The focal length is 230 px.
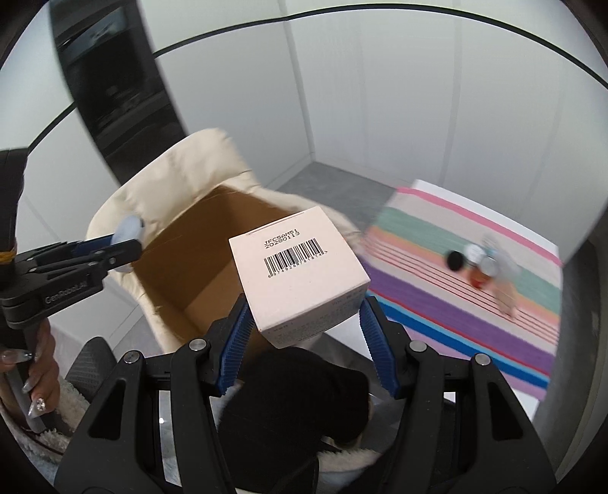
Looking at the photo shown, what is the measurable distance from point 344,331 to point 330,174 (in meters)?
1.237

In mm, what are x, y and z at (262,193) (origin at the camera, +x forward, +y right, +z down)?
(633, -118, -127)

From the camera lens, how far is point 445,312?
1.313 ft

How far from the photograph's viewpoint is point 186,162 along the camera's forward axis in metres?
0.570

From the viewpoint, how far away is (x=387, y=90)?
89.7cm

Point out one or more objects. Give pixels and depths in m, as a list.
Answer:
- pale pink barcoded carton (300,272): 0.097 m

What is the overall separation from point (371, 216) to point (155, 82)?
1.225m

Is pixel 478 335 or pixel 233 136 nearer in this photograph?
pixel 478 335

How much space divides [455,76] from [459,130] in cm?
25.8

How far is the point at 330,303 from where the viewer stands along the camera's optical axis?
0.093m

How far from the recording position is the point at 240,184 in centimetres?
63.5

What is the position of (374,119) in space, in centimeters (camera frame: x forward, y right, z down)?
(107.0, 36.0, -63.0)

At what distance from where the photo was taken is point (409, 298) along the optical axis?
0.439 metres

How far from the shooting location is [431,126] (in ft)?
2.891

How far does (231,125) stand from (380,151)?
2.646 ft

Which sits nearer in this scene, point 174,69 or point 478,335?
point 478,335

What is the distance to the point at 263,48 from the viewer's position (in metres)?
0.892

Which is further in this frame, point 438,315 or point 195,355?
point 438,315
